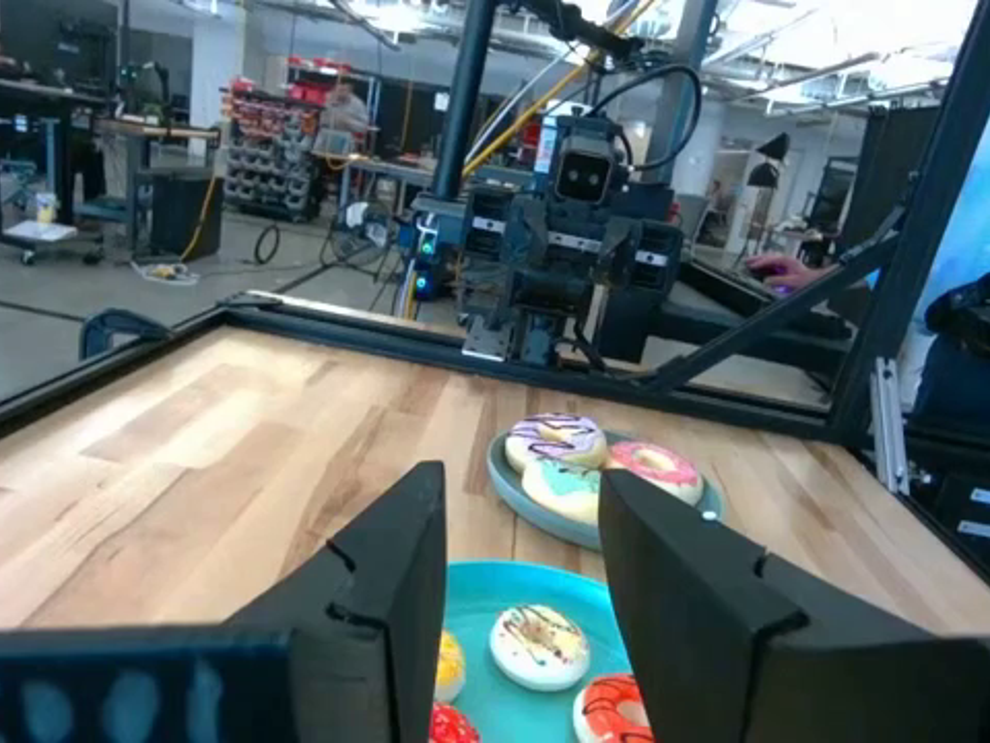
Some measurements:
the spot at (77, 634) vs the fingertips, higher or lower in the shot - Lower.
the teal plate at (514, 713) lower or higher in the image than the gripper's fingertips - Lower.
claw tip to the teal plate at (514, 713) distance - 22.5 centimetres.
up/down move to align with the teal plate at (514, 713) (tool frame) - Down: 18.3 centimetres.
